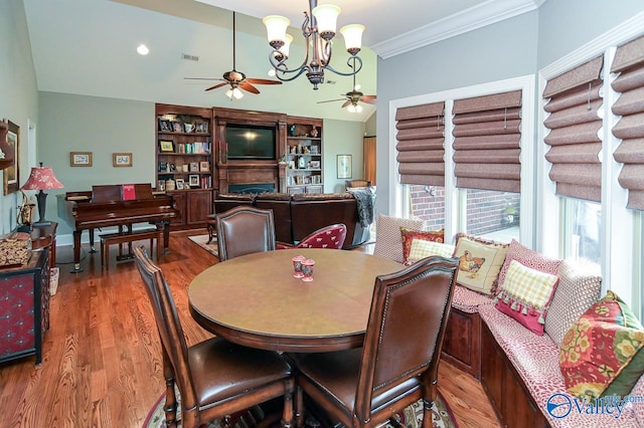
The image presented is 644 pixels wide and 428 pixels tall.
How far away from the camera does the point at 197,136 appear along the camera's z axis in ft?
26.8

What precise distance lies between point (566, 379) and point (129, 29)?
23.0 feet

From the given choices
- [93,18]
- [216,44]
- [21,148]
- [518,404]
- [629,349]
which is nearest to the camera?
[629,349]

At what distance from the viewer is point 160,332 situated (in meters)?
1.49

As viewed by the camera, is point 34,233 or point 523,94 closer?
point 523,94

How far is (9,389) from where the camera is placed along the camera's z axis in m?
2.25

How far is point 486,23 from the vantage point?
2.90 meters

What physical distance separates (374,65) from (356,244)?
4508 millimetres

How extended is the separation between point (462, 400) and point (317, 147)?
8.59 meters

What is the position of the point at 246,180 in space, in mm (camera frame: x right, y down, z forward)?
(-1796, -797, 8758)

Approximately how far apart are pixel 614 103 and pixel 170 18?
20.9 feet

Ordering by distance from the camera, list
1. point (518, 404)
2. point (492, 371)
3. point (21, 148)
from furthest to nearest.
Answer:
point (21, 148), point (492, 371), point (518, 404)

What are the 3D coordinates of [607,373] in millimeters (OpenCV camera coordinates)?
(1046, 585, 1358)

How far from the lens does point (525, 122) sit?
269 cm

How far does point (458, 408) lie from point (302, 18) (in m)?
3.12

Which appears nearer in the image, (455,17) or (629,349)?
(629,349)

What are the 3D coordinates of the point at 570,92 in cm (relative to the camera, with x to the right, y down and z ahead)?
(150, -73, 224)

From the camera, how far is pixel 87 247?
20.6 feet

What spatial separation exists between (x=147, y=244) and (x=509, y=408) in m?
6.11

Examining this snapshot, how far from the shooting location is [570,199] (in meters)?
2.50

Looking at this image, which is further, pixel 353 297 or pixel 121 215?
pixel 121 215

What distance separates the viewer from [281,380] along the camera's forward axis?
1.63m

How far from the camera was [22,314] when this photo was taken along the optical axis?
246cm
